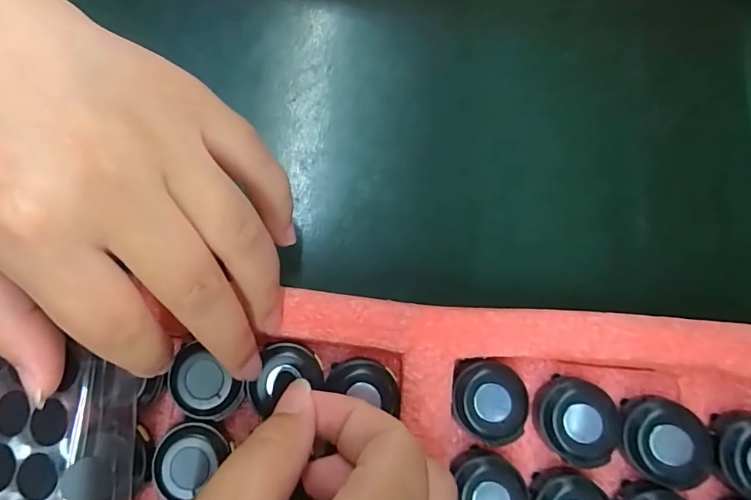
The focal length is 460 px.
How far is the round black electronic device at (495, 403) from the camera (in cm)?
18.0
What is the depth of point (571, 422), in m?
0.173
